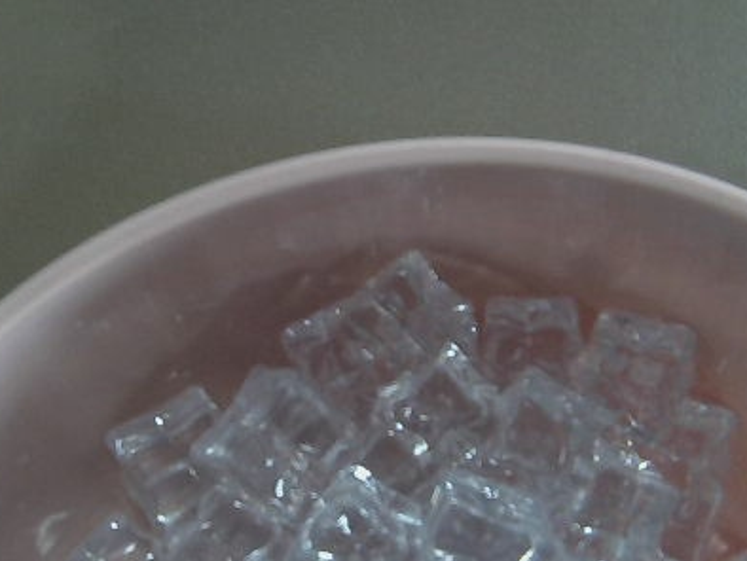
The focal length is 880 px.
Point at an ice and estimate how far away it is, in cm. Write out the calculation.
Location: (529, 332)
Edges: (480, 340), (581, 340)
Span in the image = 581 - 480 = 101 px
Actual span: about 2.0 cm
Distance from the camera = focal length * actual span / span in the image = 880 * 2.0 / 101 = 17.4 cm
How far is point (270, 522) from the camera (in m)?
0.178
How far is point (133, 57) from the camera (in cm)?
21.1
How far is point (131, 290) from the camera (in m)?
0.134
